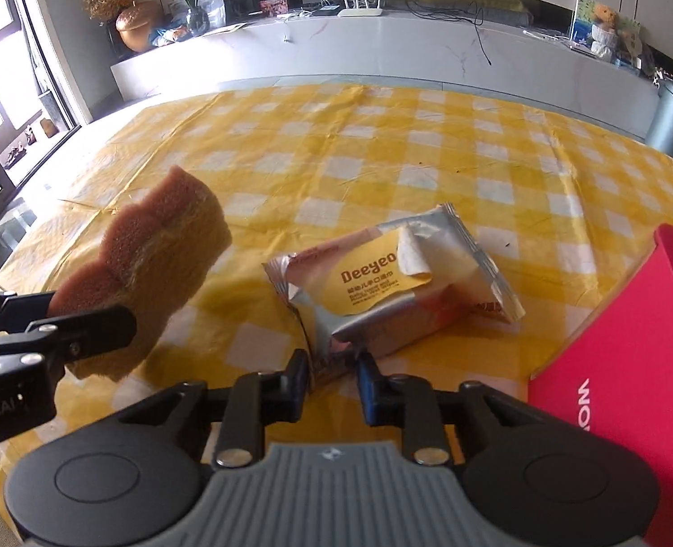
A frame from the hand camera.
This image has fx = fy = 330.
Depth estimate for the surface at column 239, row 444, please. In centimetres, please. 6.0
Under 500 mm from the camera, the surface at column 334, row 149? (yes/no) yes
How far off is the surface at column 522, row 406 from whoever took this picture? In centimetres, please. 7.5
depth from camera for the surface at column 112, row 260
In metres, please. 0.132
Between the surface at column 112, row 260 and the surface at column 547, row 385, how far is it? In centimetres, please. 21.3
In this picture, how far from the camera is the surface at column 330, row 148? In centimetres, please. 29.6
